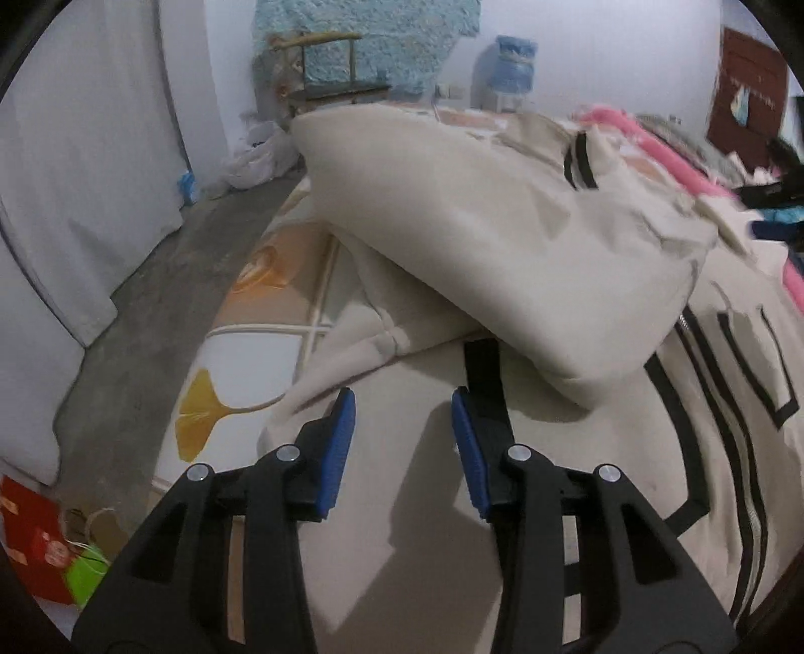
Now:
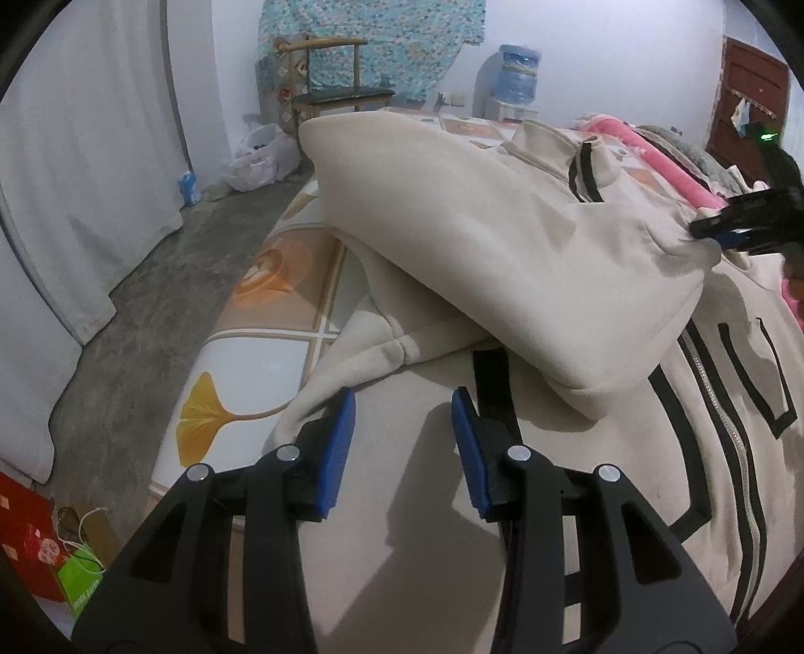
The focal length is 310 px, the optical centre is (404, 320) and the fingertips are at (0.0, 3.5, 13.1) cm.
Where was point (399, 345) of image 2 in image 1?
[390, 337]
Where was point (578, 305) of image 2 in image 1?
[571, 294]
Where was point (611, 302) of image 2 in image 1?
[606, 290]
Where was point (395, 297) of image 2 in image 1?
[387, 290]
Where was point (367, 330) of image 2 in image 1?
[359, 323]
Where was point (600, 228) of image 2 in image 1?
[595, 216]
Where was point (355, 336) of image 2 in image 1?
[347, 329]
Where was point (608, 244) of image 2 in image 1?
[602, 232]
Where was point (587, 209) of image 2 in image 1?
[581, 197]
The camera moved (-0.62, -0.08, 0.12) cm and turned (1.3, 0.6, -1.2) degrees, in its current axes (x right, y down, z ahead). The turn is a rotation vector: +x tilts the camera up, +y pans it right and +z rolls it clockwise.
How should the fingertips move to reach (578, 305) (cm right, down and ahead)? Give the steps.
Same point in image 1: (571, 294)
Lens distortion: too large to triangulate
Estimated depth ≈ 14.5 cm
Right of the camera ≈ 9.2 cm
Down from the camera ≈ -0.8 cm
From the fingertips = (right, down, depth) − fingertips = (9.2, -0.8, 14.5) − (0.0, 3.5, 13.1) = (9.2, -4.3, 1.4) cm
Between the fingers? no
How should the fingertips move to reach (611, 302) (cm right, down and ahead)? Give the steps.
Same point in image 1: (606, 290)
Lens distortion: too large to triangulate
Estimated depth ≈ 15.2 cm
Right of the camera ≈ 12.2 cm
Down from the camera ≈ -1.1 cm
From the fingertips = (right, down, depth) − fingertips = (12.2, -1.1, 15.2) − (0.0, 3.5, 13.1) = (12.2, -4.6, 2.1) cm
Between the fingers? no
